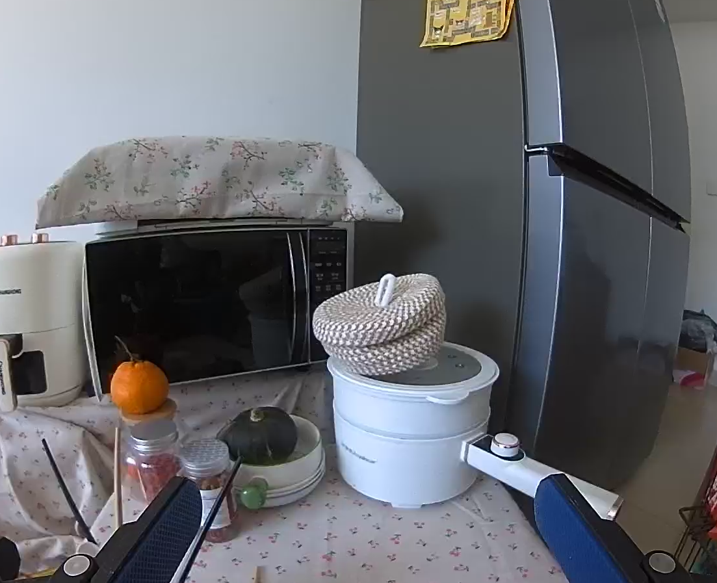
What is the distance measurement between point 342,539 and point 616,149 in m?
0.782

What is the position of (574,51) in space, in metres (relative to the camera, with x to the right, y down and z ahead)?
(0.348, -0.425, 0.516)

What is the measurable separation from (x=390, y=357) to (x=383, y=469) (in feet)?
0.476

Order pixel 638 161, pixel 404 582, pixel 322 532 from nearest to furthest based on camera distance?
pixel 404 582 → pixel 322 532 → pixel 638 161

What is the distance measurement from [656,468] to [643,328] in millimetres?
642

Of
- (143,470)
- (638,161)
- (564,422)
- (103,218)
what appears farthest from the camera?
(638,161)

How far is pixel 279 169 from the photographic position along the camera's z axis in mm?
620

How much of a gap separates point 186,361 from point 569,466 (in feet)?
2.391

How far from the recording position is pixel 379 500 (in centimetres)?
49.1

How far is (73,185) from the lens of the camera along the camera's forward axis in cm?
44.5

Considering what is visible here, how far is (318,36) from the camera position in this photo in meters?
0.949

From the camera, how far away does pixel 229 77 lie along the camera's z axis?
86.3 centimetres

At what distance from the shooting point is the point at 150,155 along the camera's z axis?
0.519 metres

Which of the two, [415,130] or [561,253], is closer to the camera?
[561,253]

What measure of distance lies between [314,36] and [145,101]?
47.6 cm

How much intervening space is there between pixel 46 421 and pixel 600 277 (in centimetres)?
97.5

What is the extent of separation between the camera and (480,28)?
0.612 metres

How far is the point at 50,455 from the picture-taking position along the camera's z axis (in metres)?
0.240

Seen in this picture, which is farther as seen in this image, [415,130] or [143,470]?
[415,130]

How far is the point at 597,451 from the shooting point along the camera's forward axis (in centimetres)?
71.8

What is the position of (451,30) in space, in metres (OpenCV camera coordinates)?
(0.176, -0.539, 0.670)

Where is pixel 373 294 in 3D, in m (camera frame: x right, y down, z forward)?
(0.021, 0.004, 0.556)
